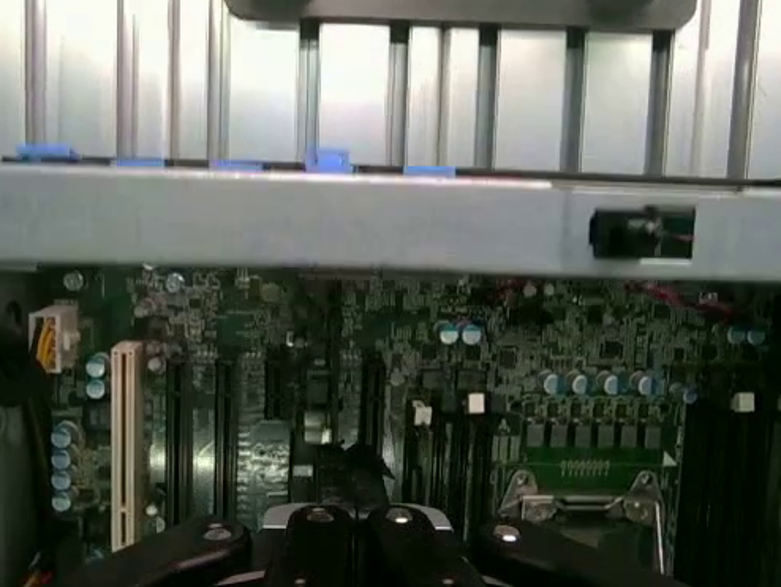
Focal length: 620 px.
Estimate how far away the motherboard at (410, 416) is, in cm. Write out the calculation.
Physical span ≈ 27.4 cm
Edge pixels: (52, 409), (682, 423)
Span in pixels = sqrt((682 - 52)^2 + (423 - 409)^2) = 630 px
Distance = focal length * physical span / span in pixels = 620 * 27.4 / 630 = 27.0 cm
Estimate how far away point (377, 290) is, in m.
0.264
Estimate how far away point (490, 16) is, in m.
0.273
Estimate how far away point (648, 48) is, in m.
0.280
